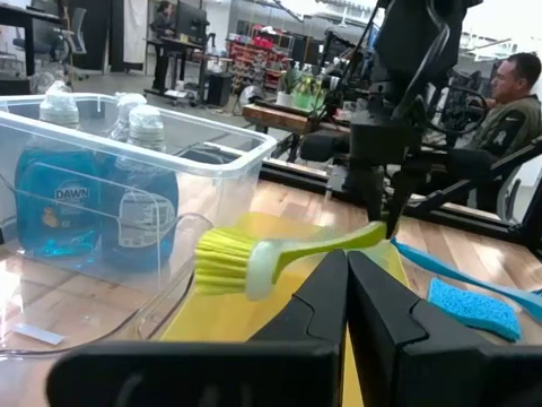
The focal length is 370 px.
Suppose the camera faces due south. Is the bottle at column 142, row 202 on the east or west side of the blue sponge?
East.
Which side of the blue sponge would I tap, left or right as seen in the image, to move it closer to the bottle at column 142, row 202?
Right.
